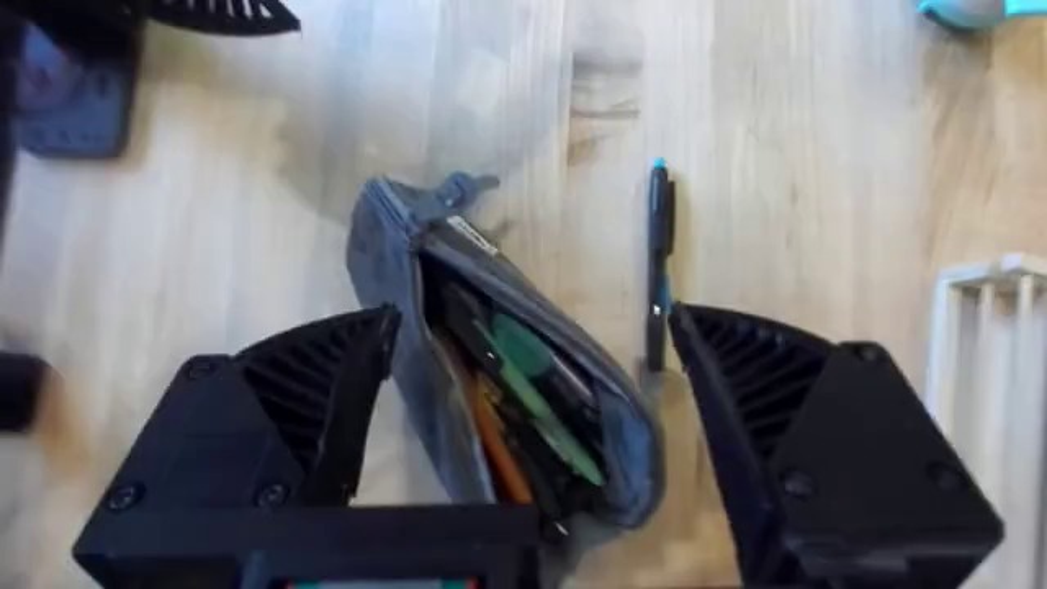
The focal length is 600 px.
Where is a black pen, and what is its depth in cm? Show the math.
Location: (660, 188)
Opposite edges: (659, 370), (662, 159)
Apparent size = sqrt((662 - 659)^2 + (370 - 159)^2) = 211 px
Real size: about 13.2 cm
Distance from the camera = focal length * real size / apparent size = 600 * 13.2 / 211 = 37.5 cm
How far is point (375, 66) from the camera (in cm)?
39.8
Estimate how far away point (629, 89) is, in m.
0.394
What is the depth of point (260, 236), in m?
0.384
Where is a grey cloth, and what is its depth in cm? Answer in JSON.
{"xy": [409, 223], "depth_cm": 28.5}
